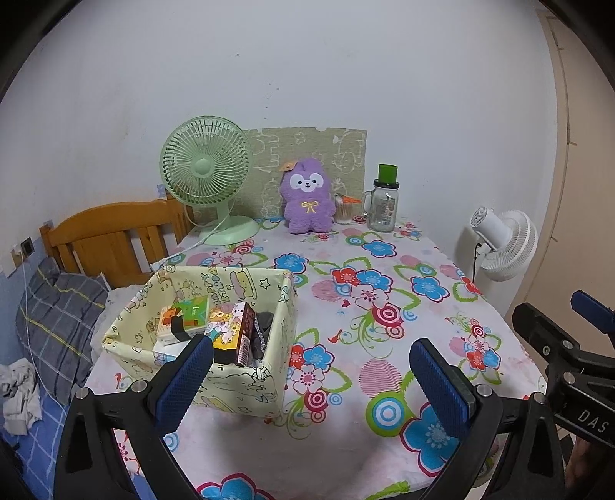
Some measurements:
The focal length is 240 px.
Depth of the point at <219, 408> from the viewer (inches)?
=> I'd estimate 8.4 in.
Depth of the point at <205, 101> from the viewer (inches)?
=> I'd estimate 20.7 in.
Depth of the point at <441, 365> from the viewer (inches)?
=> I'd estimate 3.2 in.
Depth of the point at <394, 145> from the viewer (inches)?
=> I'd estimate 25.5 in.
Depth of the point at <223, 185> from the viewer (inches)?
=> I'd estimate 18.9 in.
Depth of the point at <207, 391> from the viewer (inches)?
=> I'd estimate 7.5 in.
